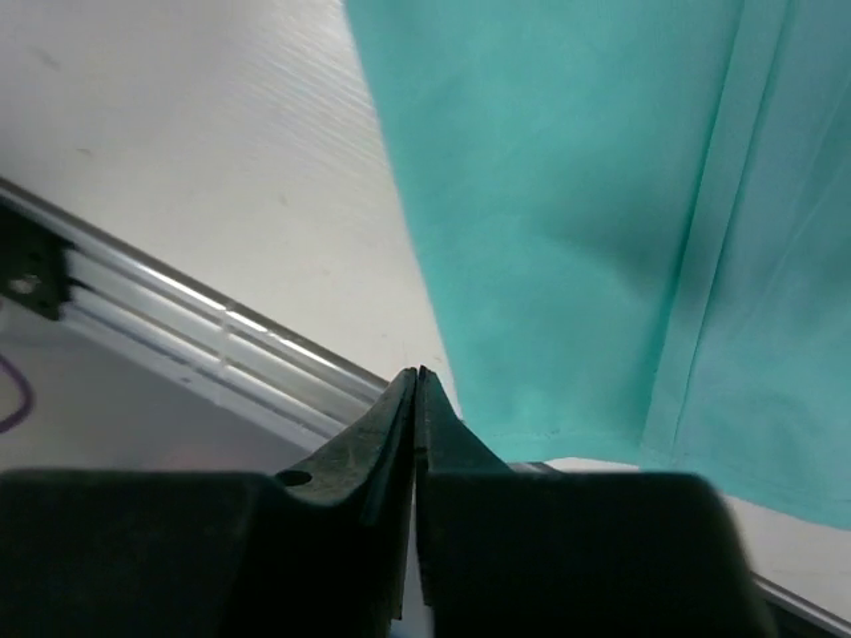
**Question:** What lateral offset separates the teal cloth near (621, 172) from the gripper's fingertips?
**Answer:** right by 6.8 centimeters

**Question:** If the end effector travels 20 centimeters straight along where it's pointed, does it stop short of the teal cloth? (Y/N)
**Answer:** N

